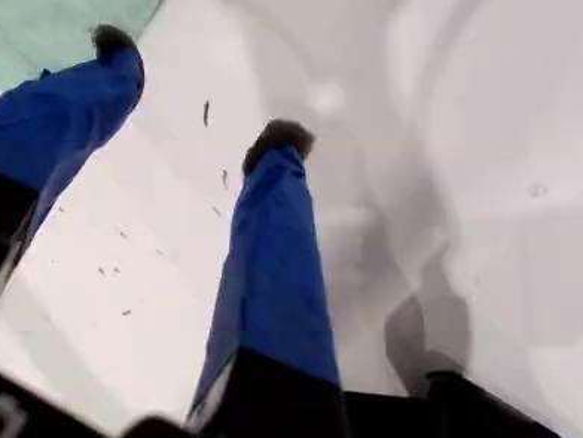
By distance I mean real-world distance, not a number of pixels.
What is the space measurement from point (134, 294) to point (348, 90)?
0.151 meters

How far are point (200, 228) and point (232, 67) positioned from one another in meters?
0.075

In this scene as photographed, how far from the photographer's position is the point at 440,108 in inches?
10.09

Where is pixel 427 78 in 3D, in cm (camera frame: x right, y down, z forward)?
(4.7, -4.8, 25.2)

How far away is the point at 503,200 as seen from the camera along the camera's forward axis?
0.266 m

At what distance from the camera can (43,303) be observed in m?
0.364

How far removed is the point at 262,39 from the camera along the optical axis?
271mm

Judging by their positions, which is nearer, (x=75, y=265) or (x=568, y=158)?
(x=568, y=158)

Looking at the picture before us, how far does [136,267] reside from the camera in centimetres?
34.0

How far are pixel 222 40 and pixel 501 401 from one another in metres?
0.183

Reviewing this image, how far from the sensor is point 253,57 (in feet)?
0.907

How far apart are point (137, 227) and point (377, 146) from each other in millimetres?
121

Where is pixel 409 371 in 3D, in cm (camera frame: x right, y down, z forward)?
(5.0, 6.4, 31.6)

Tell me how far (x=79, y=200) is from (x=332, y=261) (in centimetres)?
12.2

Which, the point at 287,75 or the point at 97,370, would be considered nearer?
the point at 287,75

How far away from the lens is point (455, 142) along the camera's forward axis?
261 mm

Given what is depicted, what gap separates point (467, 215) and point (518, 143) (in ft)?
0.110

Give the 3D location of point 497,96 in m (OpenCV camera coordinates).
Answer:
(0.069, -0.041, 0.248)

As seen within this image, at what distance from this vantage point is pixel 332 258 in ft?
0.999

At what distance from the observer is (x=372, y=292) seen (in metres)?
0.305
